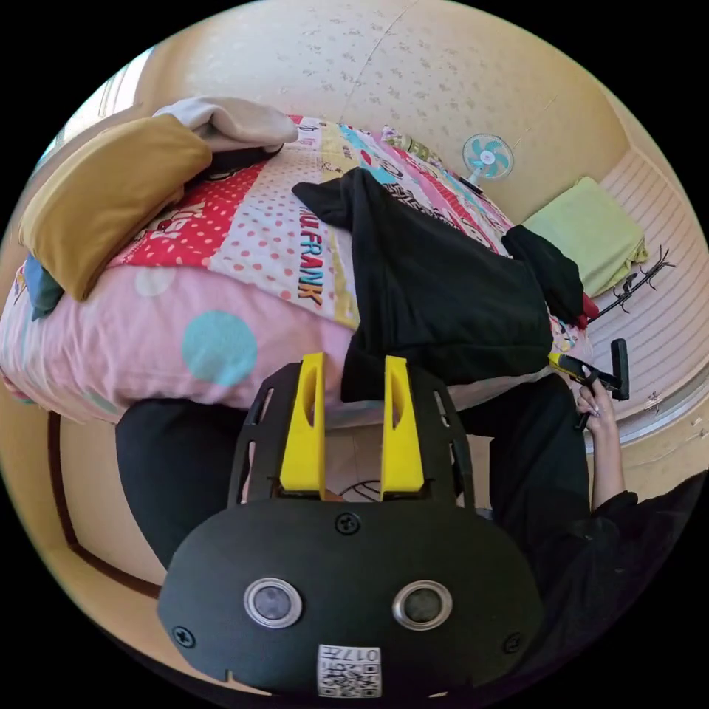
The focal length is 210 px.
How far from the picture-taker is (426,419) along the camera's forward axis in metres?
0.08

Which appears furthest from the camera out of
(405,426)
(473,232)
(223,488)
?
(473,232)

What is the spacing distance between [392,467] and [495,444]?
632mm

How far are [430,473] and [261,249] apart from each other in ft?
0.84

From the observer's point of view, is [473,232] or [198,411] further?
[473,232]

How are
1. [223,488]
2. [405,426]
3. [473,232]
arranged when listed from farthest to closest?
[473,232], [223,488], [405,426]

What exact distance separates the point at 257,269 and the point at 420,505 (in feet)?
0.75

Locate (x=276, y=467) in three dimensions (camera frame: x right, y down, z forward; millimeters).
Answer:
(-29, 37, 64)

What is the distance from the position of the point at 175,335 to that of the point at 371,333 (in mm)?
196

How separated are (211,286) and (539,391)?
2.411 feet

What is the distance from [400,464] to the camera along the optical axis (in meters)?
0.07

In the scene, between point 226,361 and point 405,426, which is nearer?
point 405,426

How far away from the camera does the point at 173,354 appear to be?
0.15 m

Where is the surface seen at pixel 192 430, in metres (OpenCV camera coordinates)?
(-0.171, 0.070, 0.166)

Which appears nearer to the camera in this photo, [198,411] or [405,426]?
[405,426]

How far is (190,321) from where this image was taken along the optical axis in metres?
0.16

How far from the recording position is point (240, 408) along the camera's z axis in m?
0.21

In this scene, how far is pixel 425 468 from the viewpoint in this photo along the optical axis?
0.07 metres

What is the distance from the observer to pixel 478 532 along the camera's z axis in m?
0.04

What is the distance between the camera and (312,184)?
0.897 feet

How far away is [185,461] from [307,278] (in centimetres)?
22.7

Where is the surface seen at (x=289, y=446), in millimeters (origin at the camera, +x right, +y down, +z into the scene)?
(-26, 32, 72)

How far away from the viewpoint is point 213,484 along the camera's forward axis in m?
0.15
